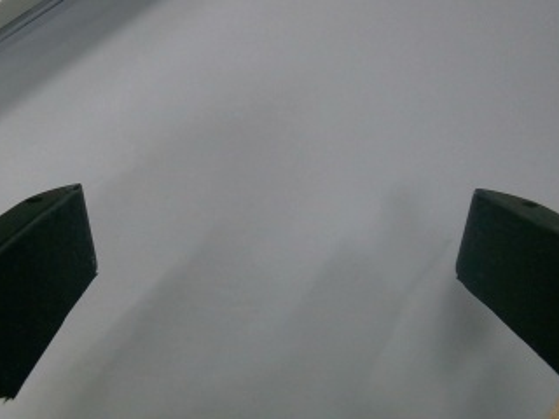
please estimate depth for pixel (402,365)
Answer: About 4.3 inches.
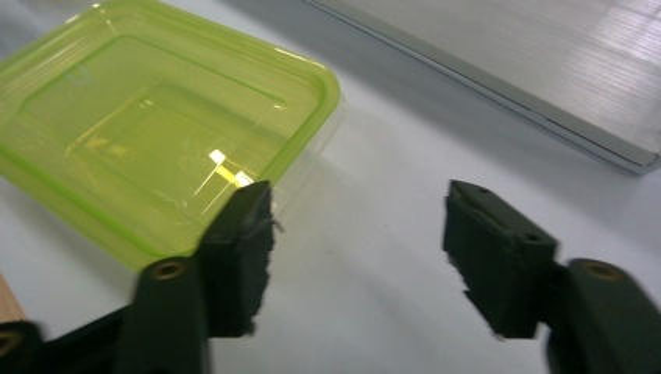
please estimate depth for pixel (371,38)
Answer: About 9.4 inches.
